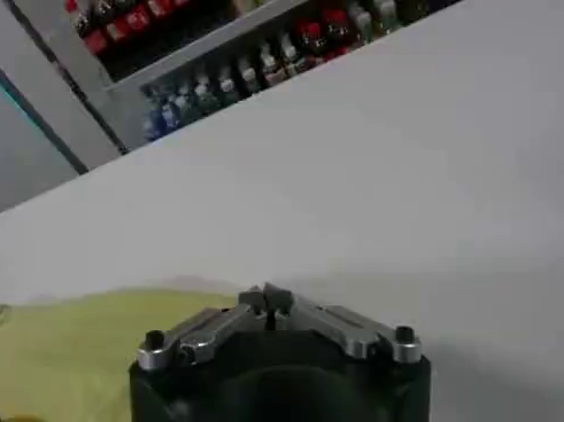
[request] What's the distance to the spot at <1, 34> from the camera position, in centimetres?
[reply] 156 centimetres
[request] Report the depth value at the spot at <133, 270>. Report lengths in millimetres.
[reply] 289 millimetres
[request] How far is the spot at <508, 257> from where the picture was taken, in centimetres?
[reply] 18 centimetres
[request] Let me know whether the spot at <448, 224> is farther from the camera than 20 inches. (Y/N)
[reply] N
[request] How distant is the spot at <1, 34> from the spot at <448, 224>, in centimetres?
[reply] 203 centimetres
